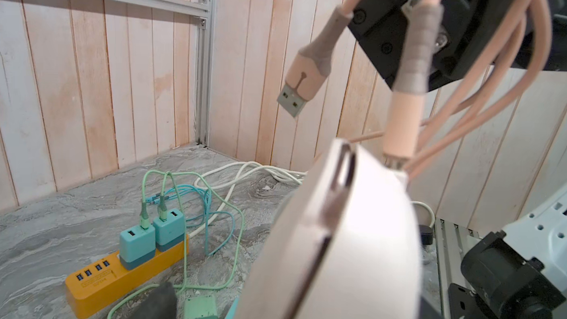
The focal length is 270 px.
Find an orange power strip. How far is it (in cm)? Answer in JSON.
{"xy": [103, 280], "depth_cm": 34.3}
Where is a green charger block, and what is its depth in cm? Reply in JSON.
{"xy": [199, 309], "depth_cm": 33.2}
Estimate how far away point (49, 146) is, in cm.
53.4
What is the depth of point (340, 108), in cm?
69.4
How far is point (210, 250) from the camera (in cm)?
45.7
